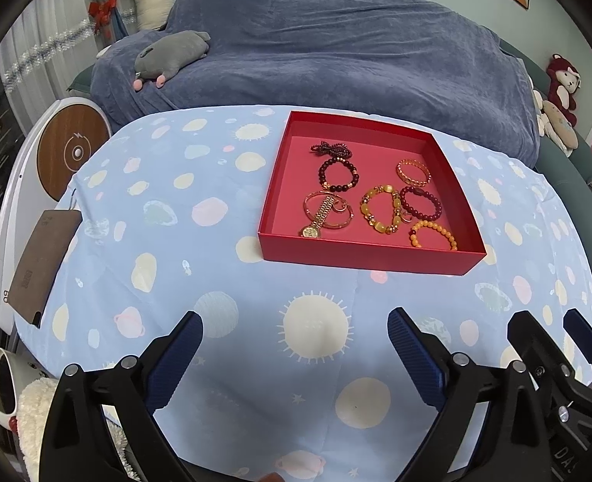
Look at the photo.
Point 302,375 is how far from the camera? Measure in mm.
183 mm or so.
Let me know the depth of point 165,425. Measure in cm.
The camera is 14.3 cm from point 165,425.
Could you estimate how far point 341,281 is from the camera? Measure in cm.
23.3 cm.
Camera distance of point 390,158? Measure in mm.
I'd estimate 349 mm.
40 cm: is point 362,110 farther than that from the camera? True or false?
True.
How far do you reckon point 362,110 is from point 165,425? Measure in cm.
I'd say 97.0 cm.
